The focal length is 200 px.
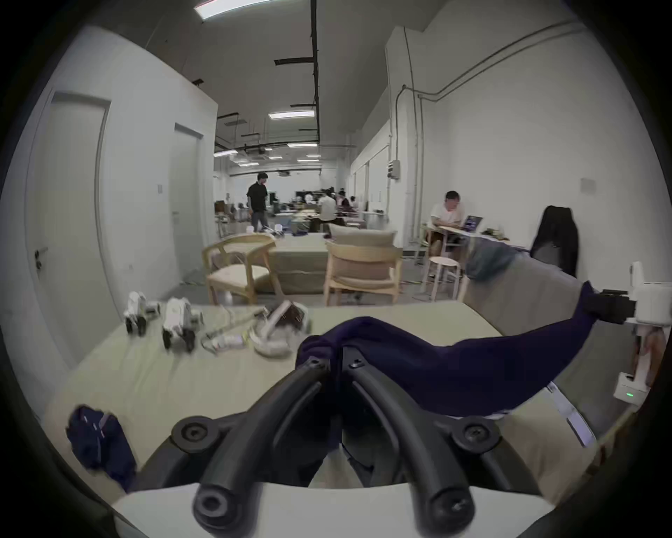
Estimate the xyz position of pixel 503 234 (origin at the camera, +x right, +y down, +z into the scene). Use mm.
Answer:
(2012, -423, 1814)

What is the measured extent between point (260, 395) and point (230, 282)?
1.039 m

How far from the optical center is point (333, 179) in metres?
7.050

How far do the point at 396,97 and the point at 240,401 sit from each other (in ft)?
16.072

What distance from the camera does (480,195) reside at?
2159mm

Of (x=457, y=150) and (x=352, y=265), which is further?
(x=457, y=150)

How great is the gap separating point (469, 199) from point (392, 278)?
215.0cm

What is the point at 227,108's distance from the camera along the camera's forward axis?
17.406 ft

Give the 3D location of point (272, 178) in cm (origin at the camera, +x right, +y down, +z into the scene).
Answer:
(-243.1, -352.3, 690.2)

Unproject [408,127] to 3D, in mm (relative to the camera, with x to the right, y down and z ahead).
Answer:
(1316, -2587, 2864)

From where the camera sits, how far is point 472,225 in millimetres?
1972

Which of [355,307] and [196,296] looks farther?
[196,296]

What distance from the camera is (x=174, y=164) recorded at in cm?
187.3

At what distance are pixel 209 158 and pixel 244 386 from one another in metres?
3.720

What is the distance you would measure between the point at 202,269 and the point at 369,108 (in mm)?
7883

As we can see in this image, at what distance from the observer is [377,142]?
4.646 metres

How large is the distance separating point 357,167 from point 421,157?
14.279ft

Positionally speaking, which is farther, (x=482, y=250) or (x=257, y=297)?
(x=257, y=297)

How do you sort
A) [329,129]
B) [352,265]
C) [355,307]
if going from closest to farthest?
[355,307] → [352,265] → [329,129]

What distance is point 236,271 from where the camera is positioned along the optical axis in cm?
151.3

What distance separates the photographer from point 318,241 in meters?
2.422

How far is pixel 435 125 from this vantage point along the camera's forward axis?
279.1cm

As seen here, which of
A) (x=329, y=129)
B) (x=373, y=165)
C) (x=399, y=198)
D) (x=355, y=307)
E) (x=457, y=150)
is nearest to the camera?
(x=355, y=307)
